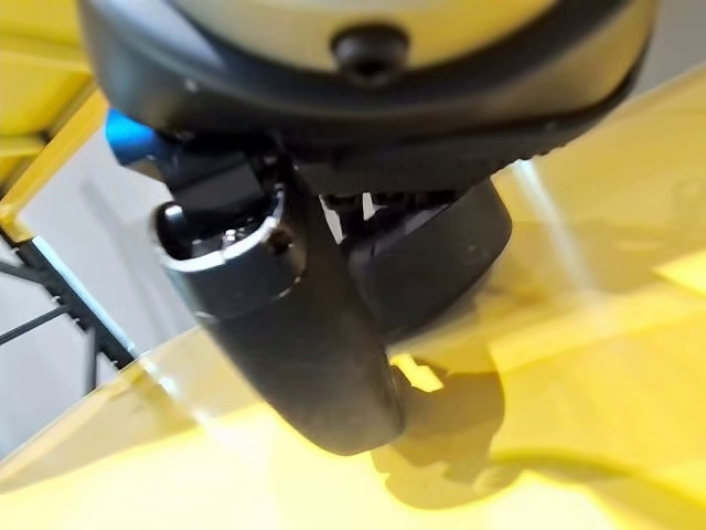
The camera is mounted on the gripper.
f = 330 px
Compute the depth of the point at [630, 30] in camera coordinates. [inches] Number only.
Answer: 1.7
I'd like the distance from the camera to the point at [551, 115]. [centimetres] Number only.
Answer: 5.5
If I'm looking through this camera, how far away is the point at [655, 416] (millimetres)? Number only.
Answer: 87
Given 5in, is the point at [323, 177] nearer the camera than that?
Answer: Yep.
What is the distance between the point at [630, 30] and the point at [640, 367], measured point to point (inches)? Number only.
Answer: 3.8
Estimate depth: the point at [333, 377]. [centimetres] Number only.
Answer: 7.4
